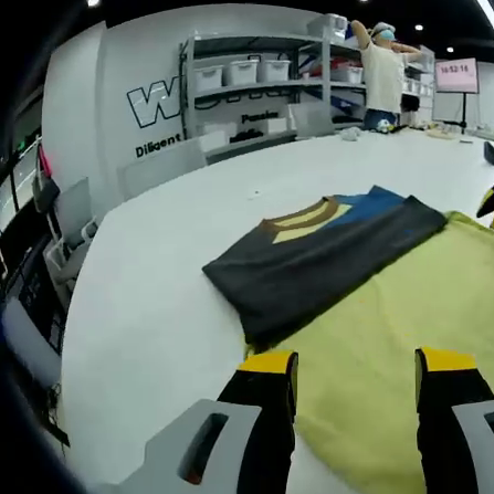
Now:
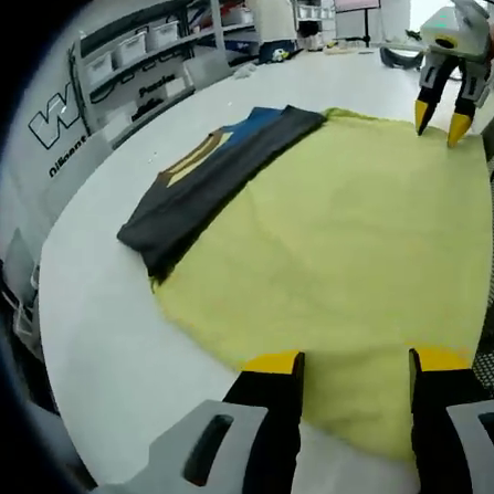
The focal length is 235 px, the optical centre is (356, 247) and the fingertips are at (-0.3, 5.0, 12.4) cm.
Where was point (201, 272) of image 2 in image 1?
[315, 360]
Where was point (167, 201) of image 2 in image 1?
[275, 261]
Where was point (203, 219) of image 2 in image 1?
[323, 303]
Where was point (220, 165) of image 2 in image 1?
[342, 243]
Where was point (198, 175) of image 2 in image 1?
[314, 245]
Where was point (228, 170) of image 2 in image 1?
[351, 254]
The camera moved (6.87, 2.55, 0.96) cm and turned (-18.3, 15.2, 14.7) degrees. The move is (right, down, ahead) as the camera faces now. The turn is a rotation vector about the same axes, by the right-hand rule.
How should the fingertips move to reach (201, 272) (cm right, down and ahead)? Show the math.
Match in image 1: (315, 360)
Lens distortion: too large to triangulate
Estimated depth ≈ 16.0 cm
Right of the camera ≈ -12.6 cm
Down from the camera ≈ 2.0 cm
Offset = (right, down, depth) - fingertips = (-12.6, 2.0, 16.0) - (-0.3, 5.0, 12.4) = (-12.3, -3.0, 3.6) cm
Between the fingers? no
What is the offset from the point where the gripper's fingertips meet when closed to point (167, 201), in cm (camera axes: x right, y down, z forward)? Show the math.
Match in image 1: (275, 261)
Lens distortion: too large to triangulate
Estimated depth ≈ 20.7 cm
Right of the camera ≈ -22.4 cm
Down from the camera ≈ -5.4 cm
Offset = (right, down, depth) - fingertips = (-22.4, -5.4, 20.7) - (-0.3, 5.0, 12.4) = (-22.1, -10.4, 8.3) cm
Between the fingers? no
